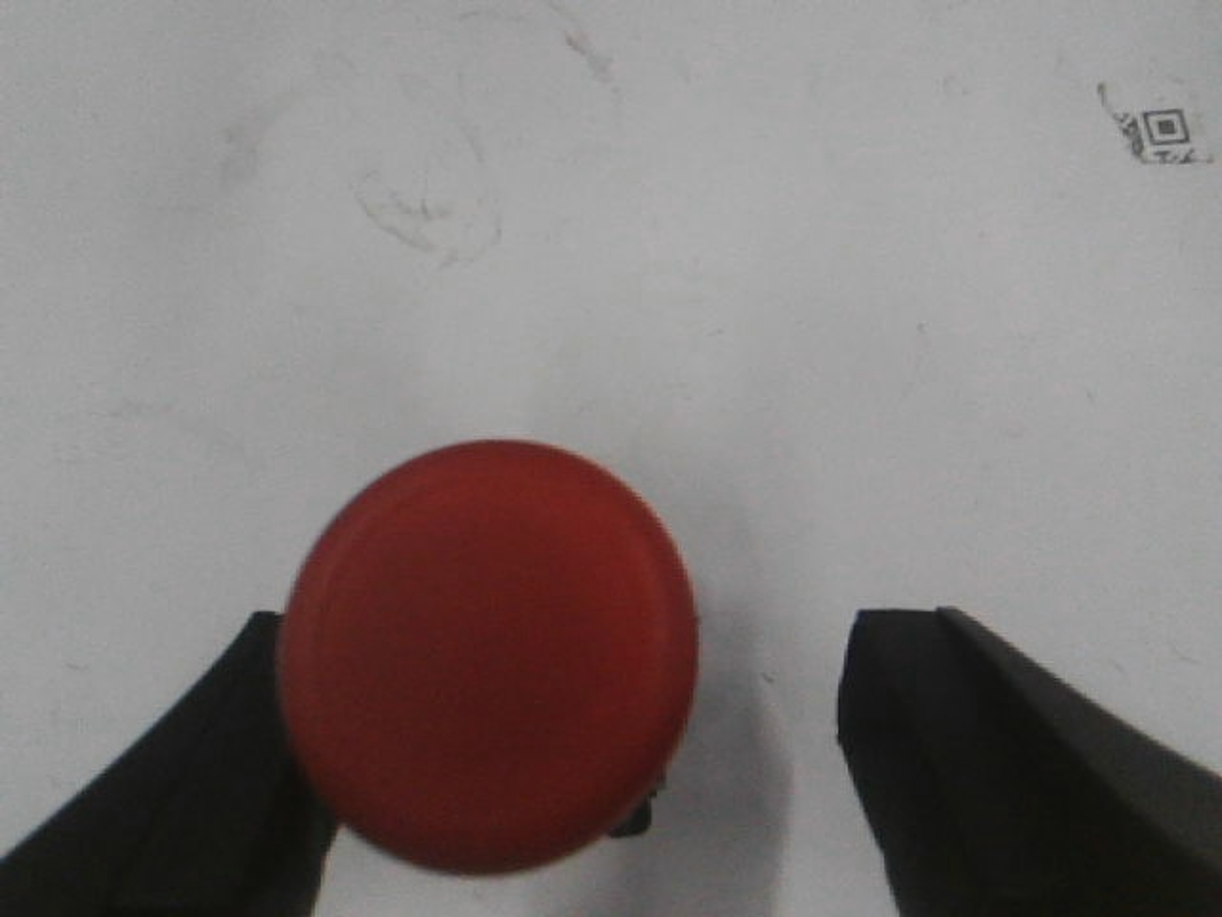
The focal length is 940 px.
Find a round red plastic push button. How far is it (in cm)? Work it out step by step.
Position in the image: (489, 629)
Edge pixels: (487, 442), (487, 872)
Apparent span = 872 − 442 = 430 px
Real span ≈ 3.8 cm
Distance from the camera = focal length × real span / apparent span = 940 × 3.8 / 430 = 8.3 cm
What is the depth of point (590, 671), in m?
0.082
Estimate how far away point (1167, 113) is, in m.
0.182
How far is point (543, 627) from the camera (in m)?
0.083
